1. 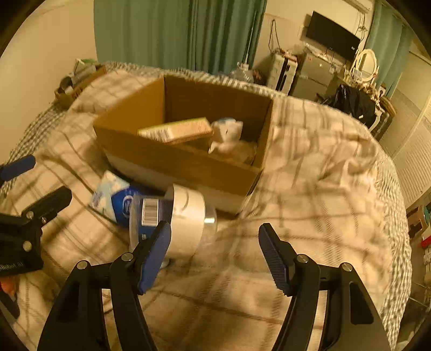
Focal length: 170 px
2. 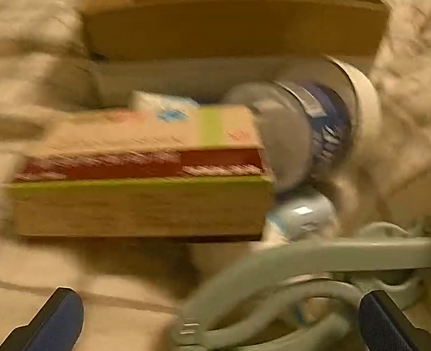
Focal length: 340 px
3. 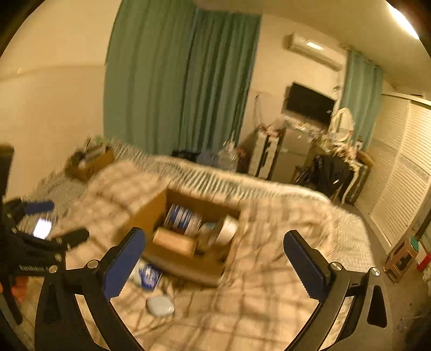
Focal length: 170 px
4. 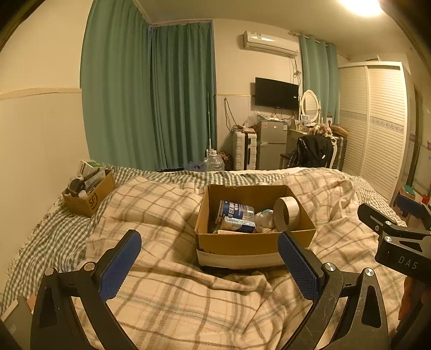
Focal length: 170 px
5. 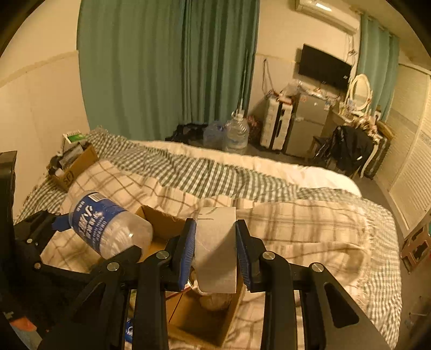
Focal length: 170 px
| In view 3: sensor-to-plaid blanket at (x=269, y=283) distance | 277 millimetres |
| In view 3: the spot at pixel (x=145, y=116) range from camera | 1419 millimetres |
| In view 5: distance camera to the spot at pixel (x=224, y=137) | 1713 millimetres |
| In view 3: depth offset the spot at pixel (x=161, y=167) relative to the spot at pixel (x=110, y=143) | -111 millimetres |
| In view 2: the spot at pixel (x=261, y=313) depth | 112 millimetres |
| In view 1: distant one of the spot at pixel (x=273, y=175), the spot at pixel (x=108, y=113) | the spot at pixel (x=273, y=175) |
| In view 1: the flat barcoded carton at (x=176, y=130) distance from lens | 204 millimetres |
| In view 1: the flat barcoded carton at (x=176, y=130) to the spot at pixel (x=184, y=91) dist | 132 millimetres |
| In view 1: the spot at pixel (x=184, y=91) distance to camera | 282 millimetres |
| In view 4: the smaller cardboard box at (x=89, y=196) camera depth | 467 millimetres |
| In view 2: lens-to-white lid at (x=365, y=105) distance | 180 millimetres |
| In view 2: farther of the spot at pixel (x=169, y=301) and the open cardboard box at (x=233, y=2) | the open cardboard box at (x=233, y=2) |
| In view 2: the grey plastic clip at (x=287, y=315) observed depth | 116 millimetres |
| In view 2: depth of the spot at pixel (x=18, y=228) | 121 millimetres |
